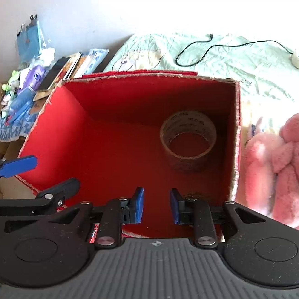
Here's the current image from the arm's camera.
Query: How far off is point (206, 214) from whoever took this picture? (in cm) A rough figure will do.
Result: Looks like 7 cm.
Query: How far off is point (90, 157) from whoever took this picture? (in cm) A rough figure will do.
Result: Looks like 29 cm.
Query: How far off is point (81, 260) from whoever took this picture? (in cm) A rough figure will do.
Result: Looks like 4 cm.
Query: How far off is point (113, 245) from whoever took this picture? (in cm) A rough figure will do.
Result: Looks like 5 cm.
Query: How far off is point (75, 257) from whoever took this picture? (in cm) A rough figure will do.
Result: Looks like 4 cm.
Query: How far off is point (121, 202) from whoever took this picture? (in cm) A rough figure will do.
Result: Looks like 9 cm.
